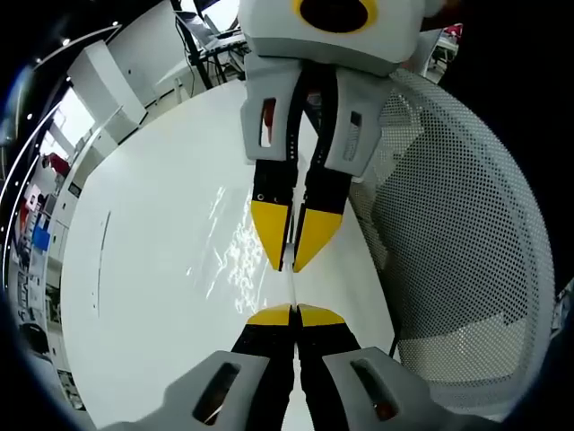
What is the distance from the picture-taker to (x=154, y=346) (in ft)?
0.616

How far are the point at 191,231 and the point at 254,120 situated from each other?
236 mm

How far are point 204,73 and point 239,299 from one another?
0.963 metres

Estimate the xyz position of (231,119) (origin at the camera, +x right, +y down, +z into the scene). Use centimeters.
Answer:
(-14.4, -23.0, 39.4)

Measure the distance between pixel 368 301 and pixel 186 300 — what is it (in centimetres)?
23.9

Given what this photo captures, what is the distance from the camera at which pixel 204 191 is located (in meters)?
0.301

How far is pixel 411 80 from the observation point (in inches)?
5.53

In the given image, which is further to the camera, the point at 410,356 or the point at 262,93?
the point at 410,356

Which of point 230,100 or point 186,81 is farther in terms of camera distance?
point 186,81

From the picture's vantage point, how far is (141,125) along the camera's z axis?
2.484 m

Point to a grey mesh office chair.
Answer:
(457, 233)

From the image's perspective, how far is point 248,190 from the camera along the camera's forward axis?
283 millimetres

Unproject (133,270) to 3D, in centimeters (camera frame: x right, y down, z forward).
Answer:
(-30.4, 10.4, 25.6)

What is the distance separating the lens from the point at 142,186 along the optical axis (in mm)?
361

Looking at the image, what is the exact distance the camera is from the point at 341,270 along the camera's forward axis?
0.684ft

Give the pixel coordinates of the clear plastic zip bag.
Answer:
(293, 289)

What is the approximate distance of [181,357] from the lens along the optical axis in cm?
17.9

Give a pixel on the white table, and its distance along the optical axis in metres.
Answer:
(152, 269), 0.250 metres

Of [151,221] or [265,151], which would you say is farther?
[151,221]

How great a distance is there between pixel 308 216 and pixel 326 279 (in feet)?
0.383
